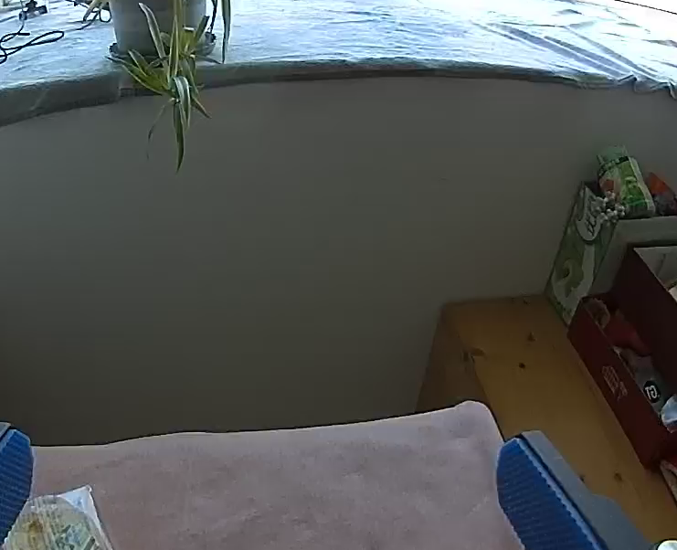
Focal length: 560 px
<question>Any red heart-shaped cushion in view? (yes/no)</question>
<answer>No.</answer>
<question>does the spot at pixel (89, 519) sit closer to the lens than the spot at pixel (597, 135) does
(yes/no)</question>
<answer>Yes.</answer>
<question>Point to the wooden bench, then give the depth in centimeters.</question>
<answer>(513, 354), 90 cm</answer>
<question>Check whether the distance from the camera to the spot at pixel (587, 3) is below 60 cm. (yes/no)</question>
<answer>No.</answer>
